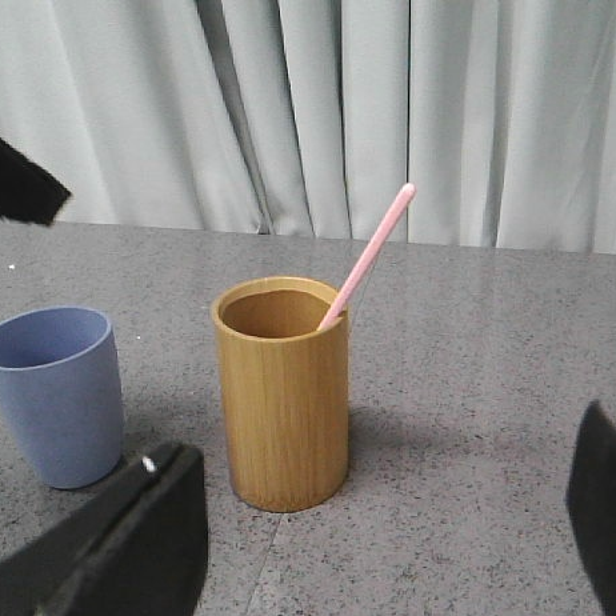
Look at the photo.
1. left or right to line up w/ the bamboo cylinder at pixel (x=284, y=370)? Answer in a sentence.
From the hand's current position, the bamboo cylinder at pixel (x=284, y=370) is to the left.
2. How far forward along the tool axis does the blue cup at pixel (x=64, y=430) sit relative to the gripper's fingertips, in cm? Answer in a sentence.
Counting only the direction the gripper points, the blue cup at pixel (x=64, y=430) is ahead of the jaw tips by 25.7 cm.
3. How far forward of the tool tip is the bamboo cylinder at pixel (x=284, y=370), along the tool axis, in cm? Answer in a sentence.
In the gripper's forward direction, the gap from the tips to the bamboo cylinder at pixel (x=284, y=370) measures 23.5 cm.
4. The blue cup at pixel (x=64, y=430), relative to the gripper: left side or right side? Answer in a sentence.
To center on the blue cup at pixel (x=64, y=430), the arm must translate left.
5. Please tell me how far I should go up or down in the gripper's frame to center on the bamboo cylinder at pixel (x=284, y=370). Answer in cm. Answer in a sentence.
The gripper's vertical error to the bamboo cylinder at pixel (x=284, y=370), expressed in its own frame, is 9.3 cm down.
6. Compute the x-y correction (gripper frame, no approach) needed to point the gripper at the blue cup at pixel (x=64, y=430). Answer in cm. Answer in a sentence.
The sideways and vertical offset from the gripper's axis to the blue cup at pixel (x=64, y=430) is 19.4 cm left and 14.5 cm down.
